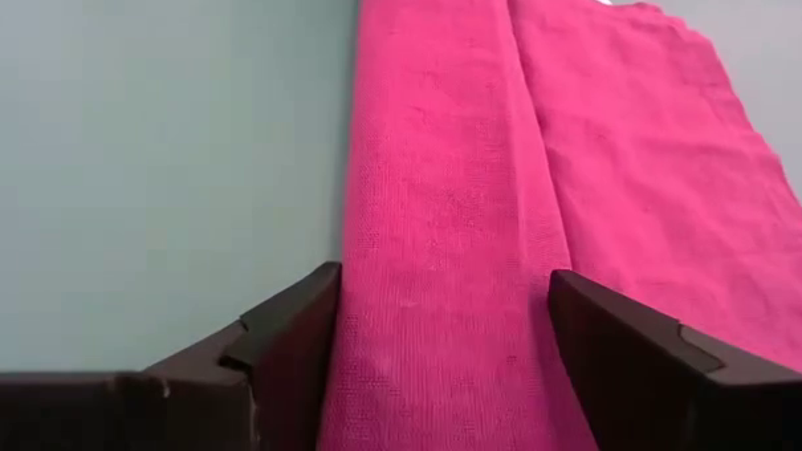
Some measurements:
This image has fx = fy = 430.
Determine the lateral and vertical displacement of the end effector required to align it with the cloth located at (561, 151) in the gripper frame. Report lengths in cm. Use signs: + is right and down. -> [4.4, -2.3]
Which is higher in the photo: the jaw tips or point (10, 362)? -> the jaw tips
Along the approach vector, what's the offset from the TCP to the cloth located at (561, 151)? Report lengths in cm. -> 5.4
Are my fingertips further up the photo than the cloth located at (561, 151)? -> no
